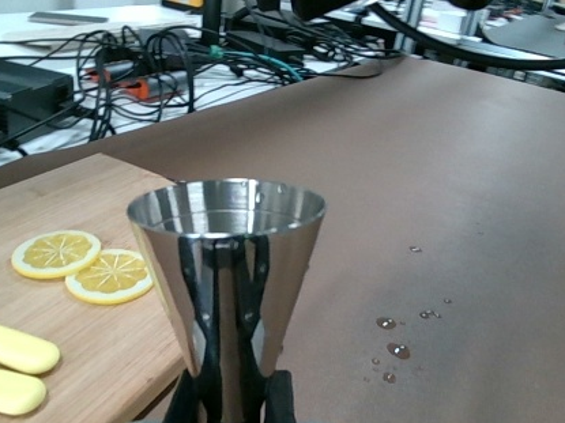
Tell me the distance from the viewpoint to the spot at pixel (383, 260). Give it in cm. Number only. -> 46.8
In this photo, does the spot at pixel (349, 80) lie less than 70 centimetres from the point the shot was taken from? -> Nope.
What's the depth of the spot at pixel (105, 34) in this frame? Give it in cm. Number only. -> 82.6
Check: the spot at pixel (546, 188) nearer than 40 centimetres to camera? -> Nope.
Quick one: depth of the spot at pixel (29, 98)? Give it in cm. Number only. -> 57.6
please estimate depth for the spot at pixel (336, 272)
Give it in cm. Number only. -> 44.0
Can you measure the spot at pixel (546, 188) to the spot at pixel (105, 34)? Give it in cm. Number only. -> 68.7
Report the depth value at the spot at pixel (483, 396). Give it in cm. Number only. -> 34.1
